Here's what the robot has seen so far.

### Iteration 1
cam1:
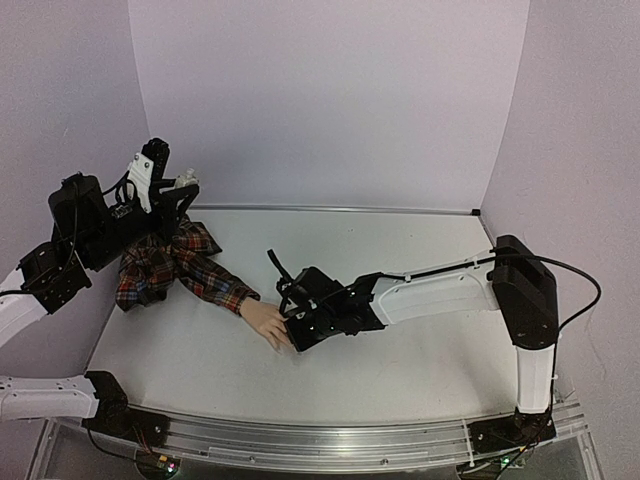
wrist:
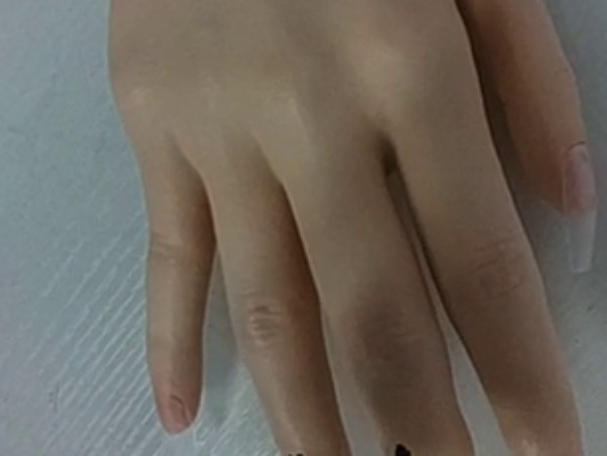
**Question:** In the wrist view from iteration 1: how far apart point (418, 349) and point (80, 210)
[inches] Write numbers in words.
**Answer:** four inches

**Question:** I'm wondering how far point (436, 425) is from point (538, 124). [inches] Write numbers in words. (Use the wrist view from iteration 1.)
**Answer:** two inches


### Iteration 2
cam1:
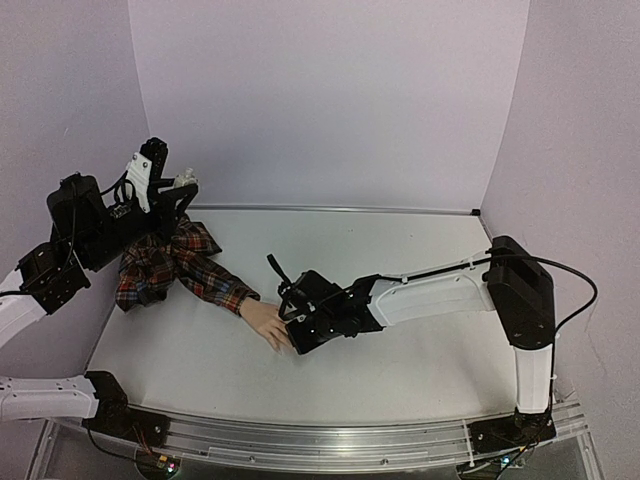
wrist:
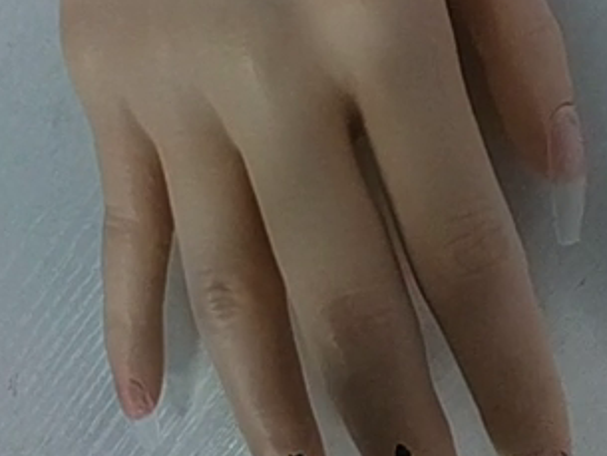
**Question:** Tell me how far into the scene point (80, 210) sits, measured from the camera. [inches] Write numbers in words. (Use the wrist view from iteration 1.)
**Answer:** six inches

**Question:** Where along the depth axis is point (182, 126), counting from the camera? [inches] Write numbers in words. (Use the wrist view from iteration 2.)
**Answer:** four inches

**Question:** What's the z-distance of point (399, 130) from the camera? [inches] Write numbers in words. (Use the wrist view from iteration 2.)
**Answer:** four inches

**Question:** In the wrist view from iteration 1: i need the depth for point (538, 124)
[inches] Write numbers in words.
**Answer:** five inches

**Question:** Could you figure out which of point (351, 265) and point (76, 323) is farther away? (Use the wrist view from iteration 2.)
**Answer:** point (76, 323)

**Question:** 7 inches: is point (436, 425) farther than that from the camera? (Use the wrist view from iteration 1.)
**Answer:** no

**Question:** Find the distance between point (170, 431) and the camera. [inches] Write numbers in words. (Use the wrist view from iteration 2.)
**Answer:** six inches

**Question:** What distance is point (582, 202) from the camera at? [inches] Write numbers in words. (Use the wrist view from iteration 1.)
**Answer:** five inches

